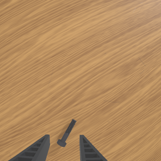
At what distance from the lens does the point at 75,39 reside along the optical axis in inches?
7.63

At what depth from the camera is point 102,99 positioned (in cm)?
19.6

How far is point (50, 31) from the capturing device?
0.19 m

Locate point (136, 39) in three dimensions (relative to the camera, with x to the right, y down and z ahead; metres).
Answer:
(0.078, -0.057, 0.207)

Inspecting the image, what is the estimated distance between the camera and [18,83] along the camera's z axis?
0.18m

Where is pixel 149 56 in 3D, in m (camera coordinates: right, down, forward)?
(0.097, -0.035, 0.209)

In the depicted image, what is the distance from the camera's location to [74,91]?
0.19 meters

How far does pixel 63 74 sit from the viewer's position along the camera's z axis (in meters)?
0.19

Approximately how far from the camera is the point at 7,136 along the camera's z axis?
17.5cm

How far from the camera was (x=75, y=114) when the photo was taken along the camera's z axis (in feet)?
0.62

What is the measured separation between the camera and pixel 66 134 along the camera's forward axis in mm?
179
